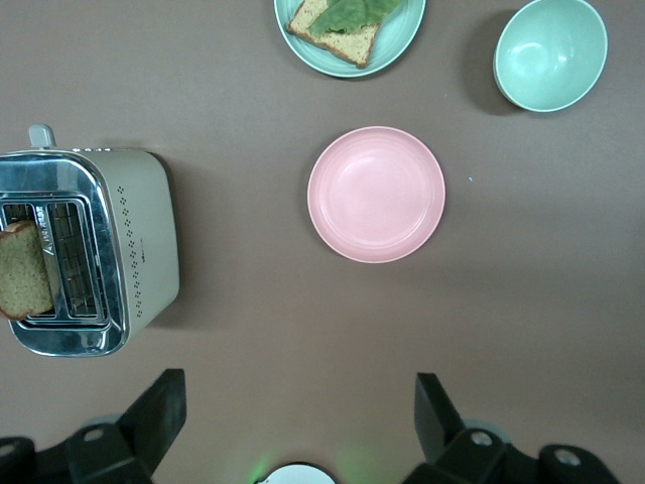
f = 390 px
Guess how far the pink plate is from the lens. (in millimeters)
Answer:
587
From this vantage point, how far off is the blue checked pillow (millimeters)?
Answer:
can't see any blue checked pillow
